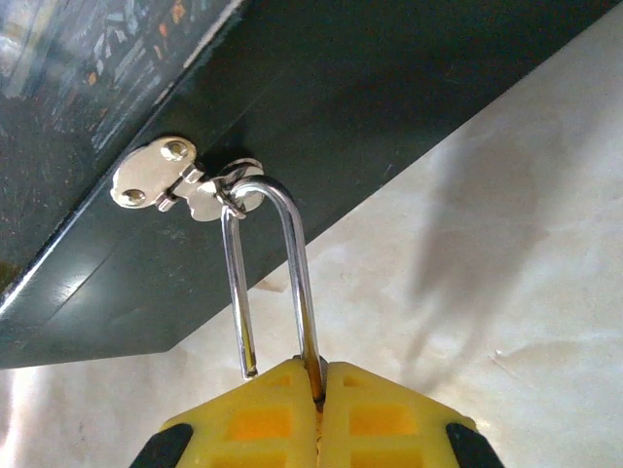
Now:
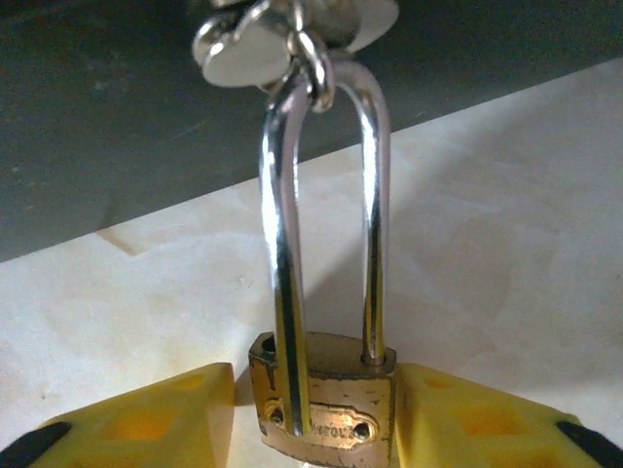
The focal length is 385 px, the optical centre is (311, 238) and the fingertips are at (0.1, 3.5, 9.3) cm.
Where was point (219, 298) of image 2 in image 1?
[336, 294]
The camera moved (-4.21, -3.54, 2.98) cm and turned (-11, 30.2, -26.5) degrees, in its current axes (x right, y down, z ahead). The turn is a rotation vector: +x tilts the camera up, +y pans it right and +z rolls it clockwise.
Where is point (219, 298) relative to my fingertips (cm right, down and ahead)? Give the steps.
Same point in image 1: (336, 294)
Lens distortion: small
With the camera's turn undone = (336, 294) rotated by (11, -30.2, 26.5) degrees = (113, 178)
Parallax in y = 178 − 298 = -120 px
Pixels from centre = 178 − 238 = -60 px
Depth = (focal length × move down − pixels from centre × move ahead) / parallax = (385 × (-3.54) − (-60) × 2.98) / (-120) = (-1362.9 − (-178.8)) / (-120) = -1184.1 / (-120) = 9.9 cm
Right of the camera = (x − centre x) × depth / focal length = (219 − 311) × 9.9 / 385 = -2.4 cm
Down from the camera = (y − centre y) × depth / focal length = (298 − 238) × 9.9 / 385 = 1.5 cm
Offset = (right, down, depth) − fingertips = (-2.4, 1.5, 9.9) − (0.1, 3.5, 9.3) = (-2.5, -2.0, 0.6) cm
Would closing now pinch that exact spot? maybe
